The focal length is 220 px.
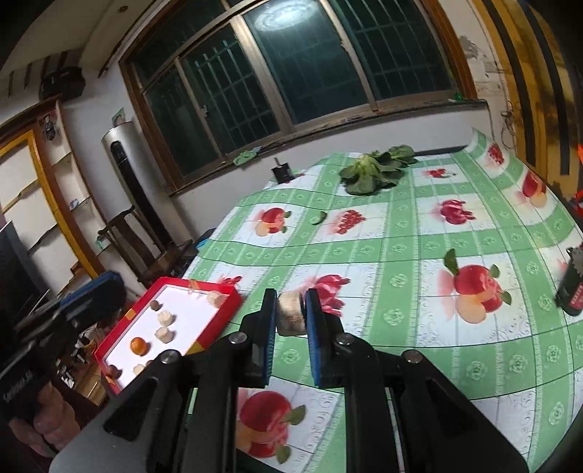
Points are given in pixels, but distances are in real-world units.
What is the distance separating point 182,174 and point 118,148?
2.450 ft

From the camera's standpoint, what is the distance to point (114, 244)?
135.6 centimetres

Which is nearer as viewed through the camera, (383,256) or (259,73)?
(383,256)

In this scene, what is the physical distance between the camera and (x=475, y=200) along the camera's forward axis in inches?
12.24

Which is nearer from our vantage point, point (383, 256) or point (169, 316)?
point (383, 256)

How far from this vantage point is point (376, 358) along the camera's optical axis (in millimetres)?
66

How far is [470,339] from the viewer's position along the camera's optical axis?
0.493ft

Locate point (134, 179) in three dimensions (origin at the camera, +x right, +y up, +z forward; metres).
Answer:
(-1.326, 0.520, 1.544)

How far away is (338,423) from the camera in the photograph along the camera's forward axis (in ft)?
0.48

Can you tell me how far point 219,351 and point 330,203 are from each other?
49.7 centimetres

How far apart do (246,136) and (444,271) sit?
1.82 meters

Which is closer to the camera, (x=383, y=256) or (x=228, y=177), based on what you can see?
(x=383, y=256)

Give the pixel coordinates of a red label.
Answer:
(575,298)

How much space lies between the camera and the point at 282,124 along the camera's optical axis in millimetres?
1450

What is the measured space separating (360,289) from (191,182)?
1.97m

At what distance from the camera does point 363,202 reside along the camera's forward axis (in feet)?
1.58

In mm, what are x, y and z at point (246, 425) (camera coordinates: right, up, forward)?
(-43, -190, 167)

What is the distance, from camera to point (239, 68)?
4.447ft
